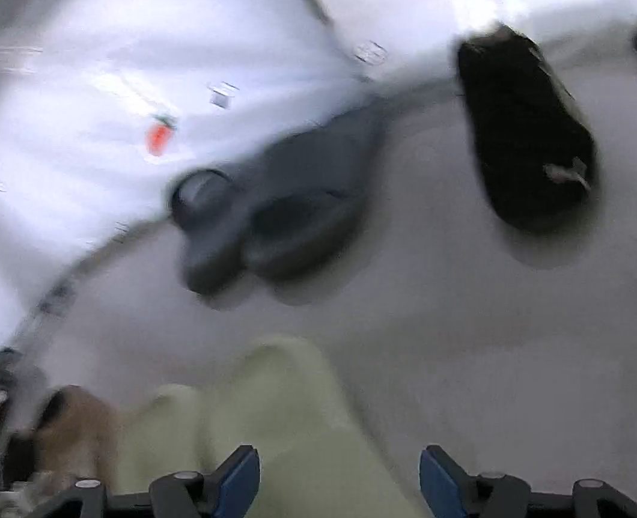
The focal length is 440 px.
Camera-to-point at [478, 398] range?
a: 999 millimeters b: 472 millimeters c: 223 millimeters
c
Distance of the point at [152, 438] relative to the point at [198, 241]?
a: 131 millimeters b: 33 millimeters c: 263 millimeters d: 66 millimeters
c
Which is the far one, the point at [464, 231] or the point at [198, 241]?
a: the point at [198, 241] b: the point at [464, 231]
a
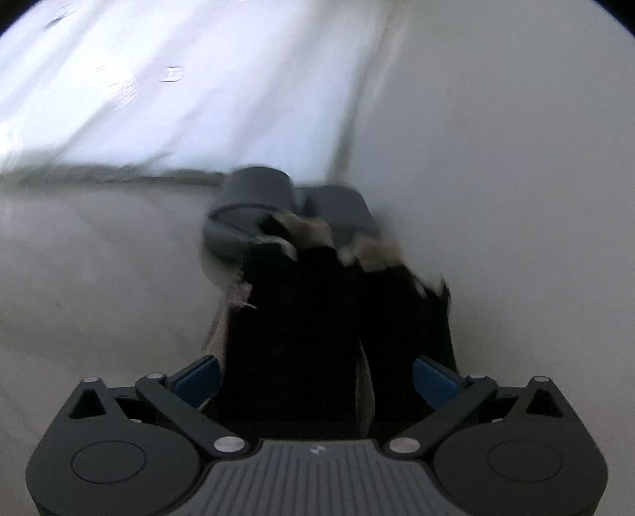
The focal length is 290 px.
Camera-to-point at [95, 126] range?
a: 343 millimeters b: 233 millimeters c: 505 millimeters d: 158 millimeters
a
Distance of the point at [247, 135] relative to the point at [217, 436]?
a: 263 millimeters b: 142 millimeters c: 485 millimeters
c
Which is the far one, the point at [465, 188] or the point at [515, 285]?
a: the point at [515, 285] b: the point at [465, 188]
b
